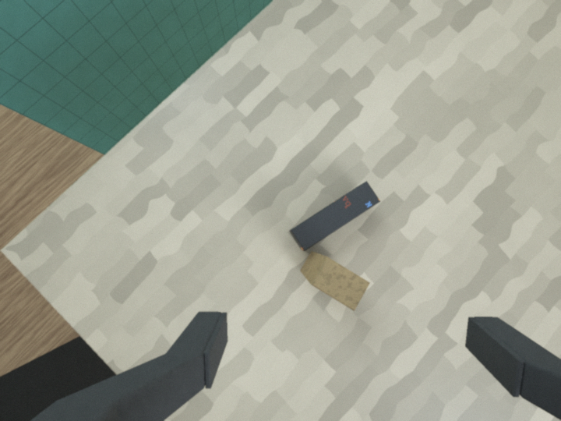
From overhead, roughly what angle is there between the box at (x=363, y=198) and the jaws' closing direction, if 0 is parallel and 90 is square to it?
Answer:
33°
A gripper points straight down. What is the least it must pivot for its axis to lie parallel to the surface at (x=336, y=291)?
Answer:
90°
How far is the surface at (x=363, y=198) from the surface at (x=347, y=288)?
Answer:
0.075 metres
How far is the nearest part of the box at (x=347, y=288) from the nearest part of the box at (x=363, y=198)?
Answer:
0.005 metres
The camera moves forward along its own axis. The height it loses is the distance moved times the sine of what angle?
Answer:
85°
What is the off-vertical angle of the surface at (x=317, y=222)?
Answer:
90°
